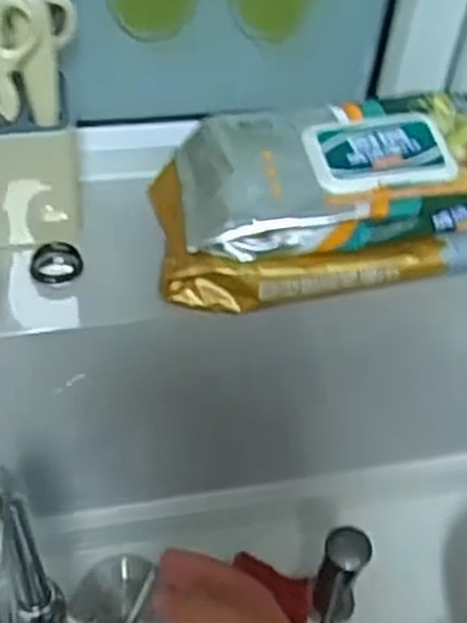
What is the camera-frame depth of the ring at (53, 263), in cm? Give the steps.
Opposite edges: (29, 265), (84, 265)
True size across the line of sight ~ 3.8 cm
Apparent size = 84 - 29 = 55 px
Focal length ~ 830 px
Depth = focal length * true size / apparent size = 830 * 3.8 / 55 = 57.3 cm
